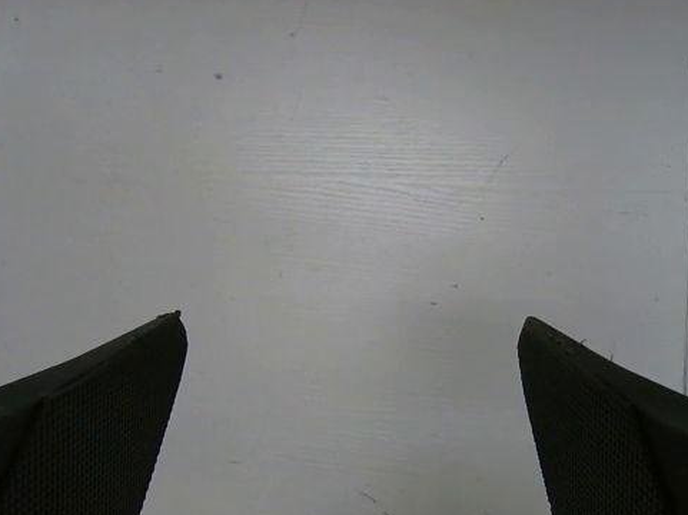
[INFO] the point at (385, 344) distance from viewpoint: 44.8 cm
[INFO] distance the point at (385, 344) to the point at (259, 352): 10.5 cm
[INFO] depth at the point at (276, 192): 47.5 cm
